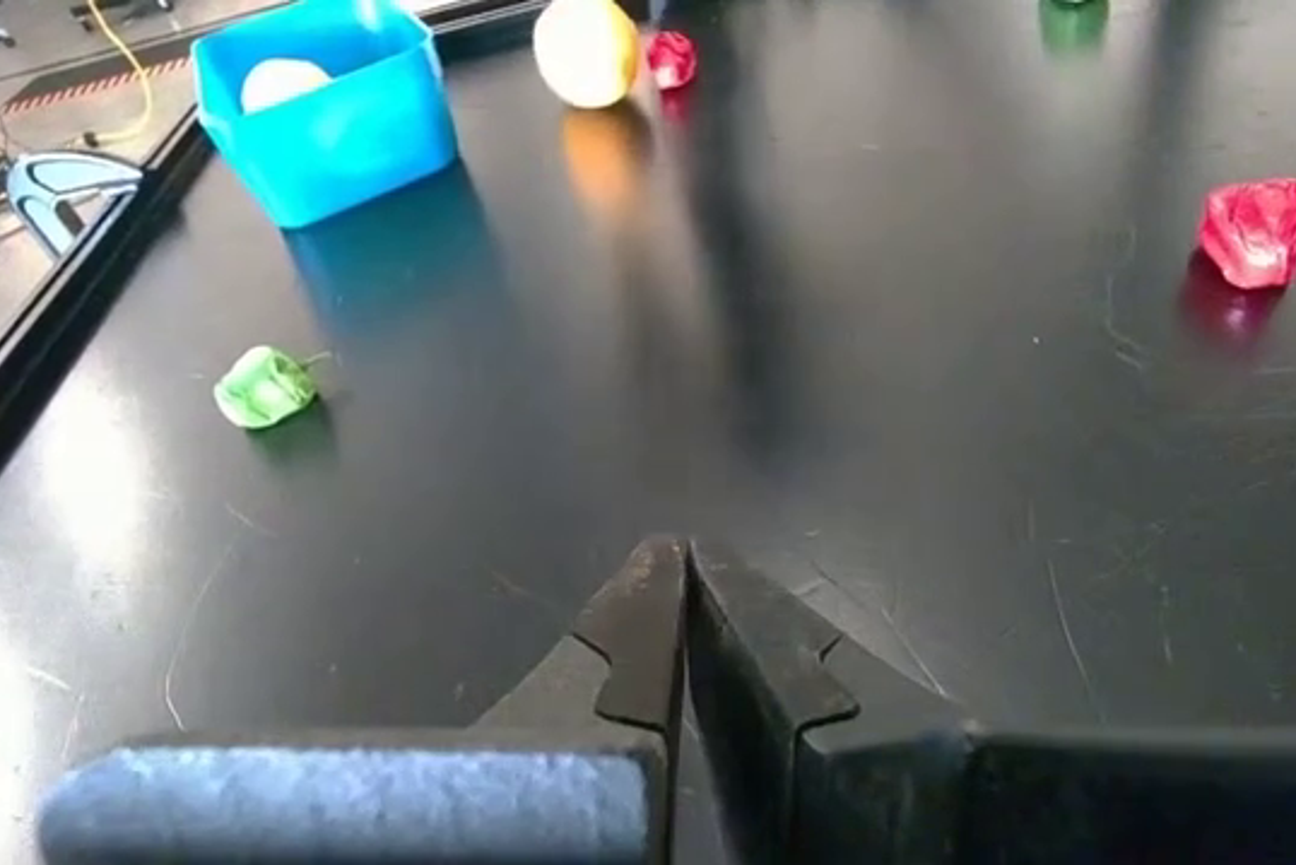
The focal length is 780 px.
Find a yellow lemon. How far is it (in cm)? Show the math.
Pixel: (588, 39)
Edges: (535, 54), (639, 54)
Apparent span = 639 − 535 = 104 px
Physical span ≈ 5.7 cm
Distance from the camera = focal length × physical span ÷ apparent span = 780 × 5.7 ÷ 104 = 42.8 cm
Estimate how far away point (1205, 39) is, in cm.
34.9
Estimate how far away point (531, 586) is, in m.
0.222
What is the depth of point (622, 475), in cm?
24.4
